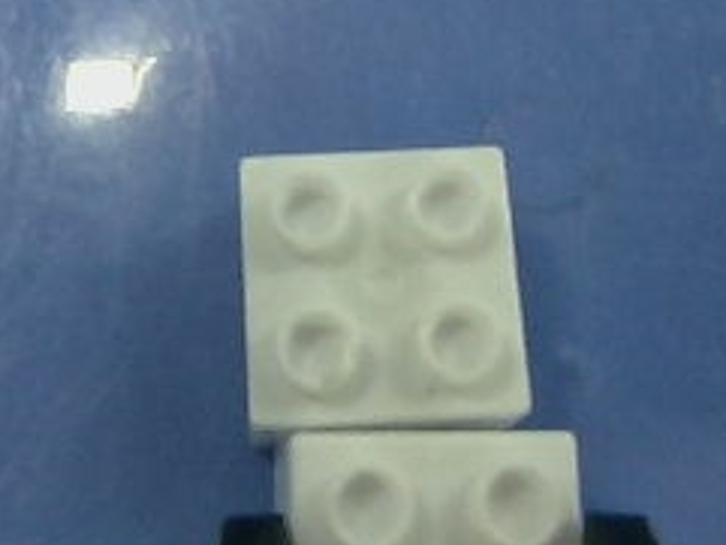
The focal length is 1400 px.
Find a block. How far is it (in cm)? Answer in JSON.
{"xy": [381, 281], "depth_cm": 16.1}
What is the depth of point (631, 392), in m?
0.178
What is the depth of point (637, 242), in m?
0.185
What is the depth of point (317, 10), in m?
0.195
